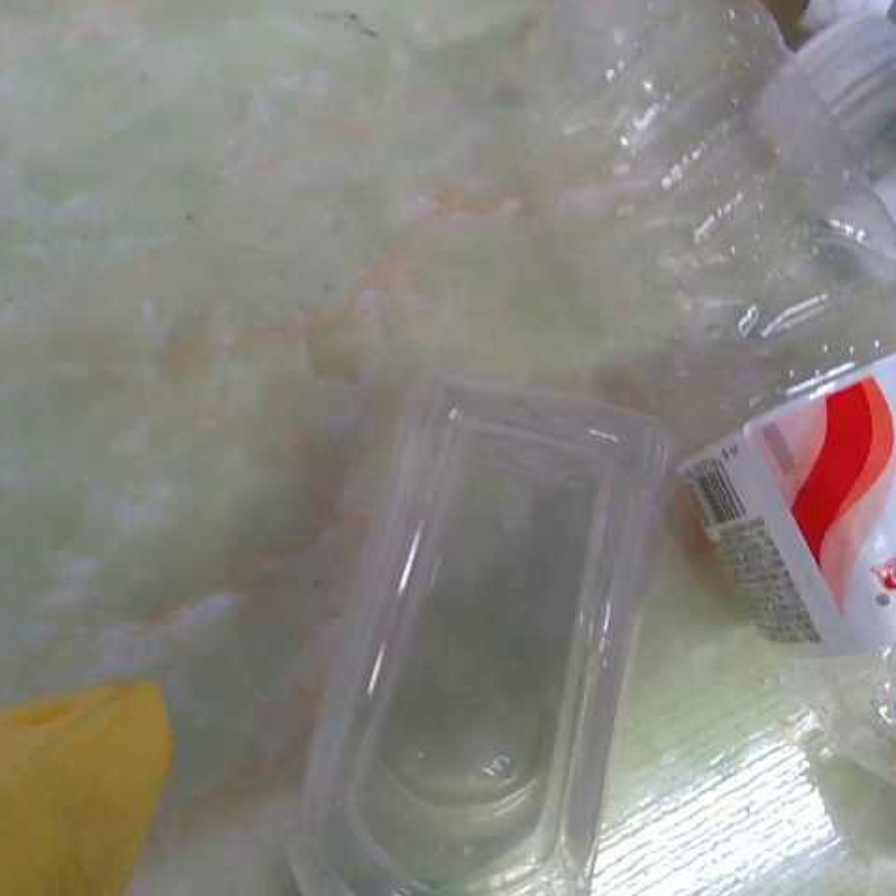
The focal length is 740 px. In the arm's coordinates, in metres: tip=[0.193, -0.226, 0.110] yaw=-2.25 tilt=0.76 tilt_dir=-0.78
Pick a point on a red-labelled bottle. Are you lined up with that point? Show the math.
Red-labelled bottle: at (881, 504)
Going straight down, the gripper lands at: (497, 653)
Gap right in the image ≈ 0.069 m
Gap up in the image ≈ 0.030 m
Image right, in the arm's axes = (cos(yaw), sin(yaw)) = (cos(-2.25), sin(-2.25)) = (-0.628, -0.778)
Image up, in the arm's axes = (-sin(yaw), cos(yaw)) = (0.778, -0.628)
Move = gap right × image right + gap up × image up = 0.069 × (-0.628, -0.778) + 0.030 × (0.778, -0.628) = (-0.020, -0.073) m
New position = tip + move = (0.193, -0.226) + (-0.020, -0.073) = (0.173, -0.299) m
Distance to move = √((-0.020)² + (-0.073)²) = 0.076 m
Lined up (within 0.02 m)? 0.076 ≥ 0.02, so no
